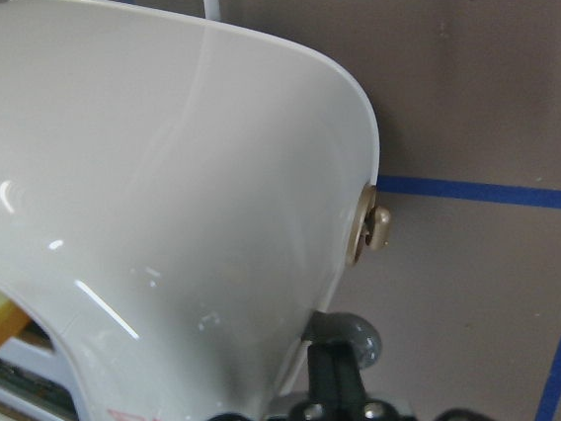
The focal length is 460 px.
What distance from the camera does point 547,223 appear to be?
21.9cm

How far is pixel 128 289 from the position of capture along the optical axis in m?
0.108

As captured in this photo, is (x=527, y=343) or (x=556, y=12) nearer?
(x=556, y=12)

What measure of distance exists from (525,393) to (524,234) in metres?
0.122

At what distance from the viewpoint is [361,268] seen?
279mm

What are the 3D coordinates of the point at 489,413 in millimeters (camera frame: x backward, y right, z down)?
(-305, 142, 138)

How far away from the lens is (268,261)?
13.5 cm

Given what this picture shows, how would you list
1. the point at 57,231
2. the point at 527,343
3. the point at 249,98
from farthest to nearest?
the point at 527,343, the point at 249,98, the point at 57,231

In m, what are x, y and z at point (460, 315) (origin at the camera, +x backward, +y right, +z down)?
(-0.270, 0.108, 0.063)

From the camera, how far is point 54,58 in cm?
15.8

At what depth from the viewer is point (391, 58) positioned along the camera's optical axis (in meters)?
0.206

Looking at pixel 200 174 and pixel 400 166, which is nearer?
pixel 200 174

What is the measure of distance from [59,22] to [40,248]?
0.114m

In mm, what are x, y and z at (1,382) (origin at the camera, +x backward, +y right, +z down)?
(-172, -103, 63)

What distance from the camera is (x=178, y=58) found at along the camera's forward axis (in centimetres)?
17.0

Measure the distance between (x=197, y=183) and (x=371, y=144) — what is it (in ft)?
0.327

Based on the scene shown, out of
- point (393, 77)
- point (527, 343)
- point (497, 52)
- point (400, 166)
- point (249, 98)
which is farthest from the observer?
point (527, 343)

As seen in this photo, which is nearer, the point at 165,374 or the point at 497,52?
the point at 165,374

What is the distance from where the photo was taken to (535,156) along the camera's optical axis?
20.4 centimetres

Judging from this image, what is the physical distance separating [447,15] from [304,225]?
0.113 meters

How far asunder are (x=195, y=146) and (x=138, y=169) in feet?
0.060

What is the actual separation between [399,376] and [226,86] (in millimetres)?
247

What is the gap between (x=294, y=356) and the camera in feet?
0.500
